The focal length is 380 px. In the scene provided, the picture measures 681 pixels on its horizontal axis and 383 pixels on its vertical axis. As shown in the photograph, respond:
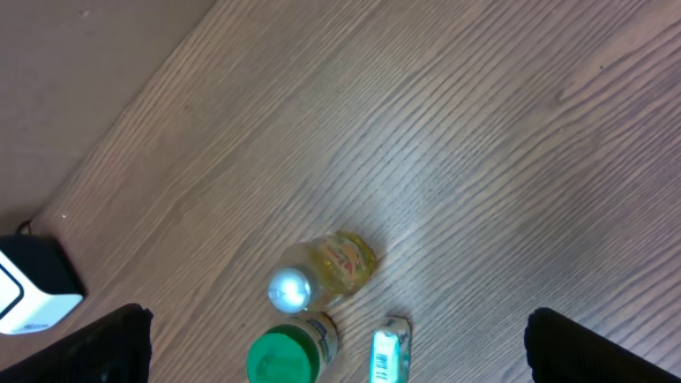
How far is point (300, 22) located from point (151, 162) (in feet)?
0.860

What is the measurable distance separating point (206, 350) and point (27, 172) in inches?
12.84

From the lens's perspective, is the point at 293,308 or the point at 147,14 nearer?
the point at 293,308

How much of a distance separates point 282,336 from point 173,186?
0.833 feet

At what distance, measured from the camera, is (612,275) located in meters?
0.338

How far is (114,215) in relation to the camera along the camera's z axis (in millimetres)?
509

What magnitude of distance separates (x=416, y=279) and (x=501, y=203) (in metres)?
0.116

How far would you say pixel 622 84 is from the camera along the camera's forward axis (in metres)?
0.339

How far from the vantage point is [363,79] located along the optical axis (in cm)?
41.2

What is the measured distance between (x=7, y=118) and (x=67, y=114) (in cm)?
5.6

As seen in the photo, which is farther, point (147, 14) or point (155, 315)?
point (155, 315)

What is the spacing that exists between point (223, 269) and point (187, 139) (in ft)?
0.559

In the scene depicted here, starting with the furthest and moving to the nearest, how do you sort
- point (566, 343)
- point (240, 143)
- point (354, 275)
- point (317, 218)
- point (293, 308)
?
point (240, 143), point (317, 218), point (354, 275), point (293, 308), point (566, 343)

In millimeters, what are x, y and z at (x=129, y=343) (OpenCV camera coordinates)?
(-49, 35, 87)

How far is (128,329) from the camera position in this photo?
86mm

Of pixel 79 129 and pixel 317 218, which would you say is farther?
pixel 79 129

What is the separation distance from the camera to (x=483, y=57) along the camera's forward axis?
0.376 m

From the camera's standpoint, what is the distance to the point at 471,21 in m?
0.380

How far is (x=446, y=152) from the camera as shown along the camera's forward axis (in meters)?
0.385

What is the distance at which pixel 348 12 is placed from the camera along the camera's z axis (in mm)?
419

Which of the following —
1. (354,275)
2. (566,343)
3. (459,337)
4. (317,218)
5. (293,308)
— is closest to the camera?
(566,343)

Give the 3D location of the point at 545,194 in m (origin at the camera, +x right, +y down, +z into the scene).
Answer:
(0.198, 0.003, 0.356)

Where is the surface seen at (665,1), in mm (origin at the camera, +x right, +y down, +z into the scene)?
(296, -173, 331)
